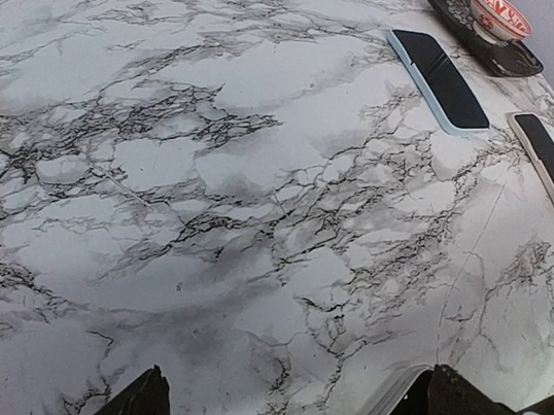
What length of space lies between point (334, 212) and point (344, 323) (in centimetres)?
7.7

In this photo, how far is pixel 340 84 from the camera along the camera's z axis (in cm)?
30.0

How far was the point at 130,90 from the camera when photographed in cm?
24.5

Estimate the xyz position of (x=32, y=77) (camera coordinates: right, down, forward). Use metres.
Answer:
(-0.205, -0.108, 0.228)

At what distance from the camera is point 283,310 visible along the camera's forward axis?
20.3 cm

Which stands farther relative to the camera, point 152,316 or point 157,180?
point 157,180

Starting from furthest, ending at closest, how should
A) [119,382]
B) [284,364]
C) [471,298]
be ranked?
[471,298]
[284,364]
[119,382]

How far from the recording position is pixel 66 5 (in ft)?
0.891

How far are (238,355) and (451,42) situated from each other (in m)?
0.467

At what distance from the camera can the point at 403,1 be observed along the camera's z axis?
16.67 inches

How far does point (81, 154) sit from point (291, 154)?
0.496 feet

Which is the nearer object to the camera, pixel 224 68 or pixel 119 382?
pixel 119 382

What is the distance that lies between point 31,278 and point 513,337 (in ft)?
1.176

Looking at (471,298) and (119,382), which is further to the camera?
(471,298)

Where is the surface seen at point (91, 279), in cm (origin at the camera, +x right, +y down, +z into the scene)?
(-11.0, 4.2, 18.3)

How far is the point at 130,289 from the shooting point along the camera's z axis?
187 millimetres

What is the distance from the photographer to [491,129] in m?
0.341

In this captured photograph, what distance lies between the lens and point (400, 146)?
285 mm

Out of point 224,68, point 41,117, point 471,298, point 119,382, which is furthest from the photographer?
point 224,68

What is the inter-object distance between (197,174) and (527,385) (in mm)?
317

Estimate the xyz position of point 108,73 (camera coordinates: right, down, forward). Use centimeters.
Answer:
(-13.8, -10.8, 24.7)

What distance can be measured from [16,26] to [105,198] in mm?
233

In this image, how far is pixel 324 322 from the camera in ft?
0.676
